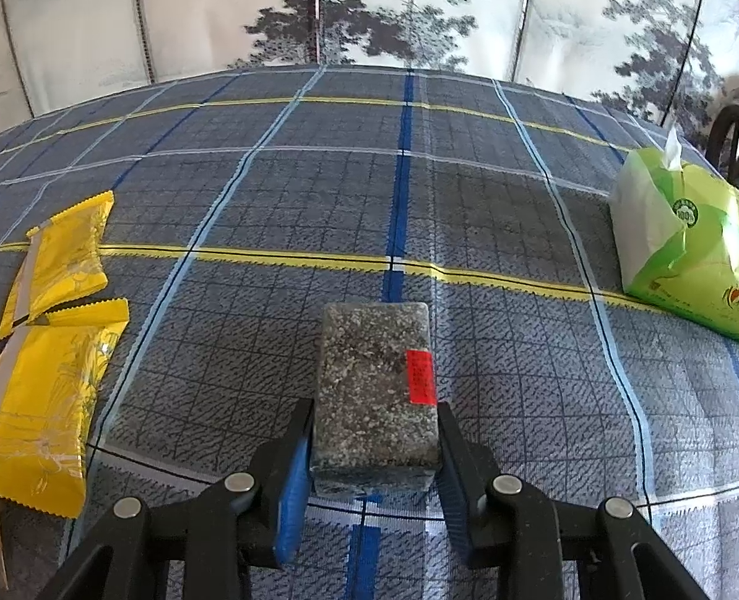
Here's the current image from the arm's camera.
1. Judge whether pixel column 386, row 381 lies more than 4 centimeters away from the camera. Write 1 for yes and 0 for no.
1
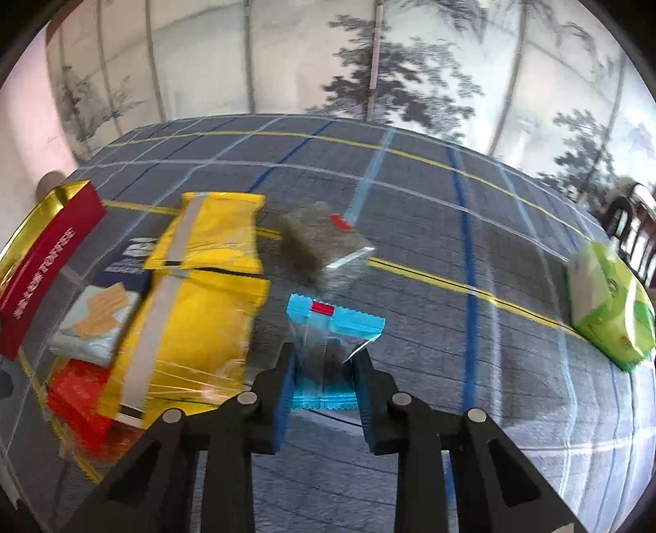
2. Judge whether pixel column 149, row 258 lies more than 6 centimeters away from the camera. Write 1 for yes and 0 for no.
1
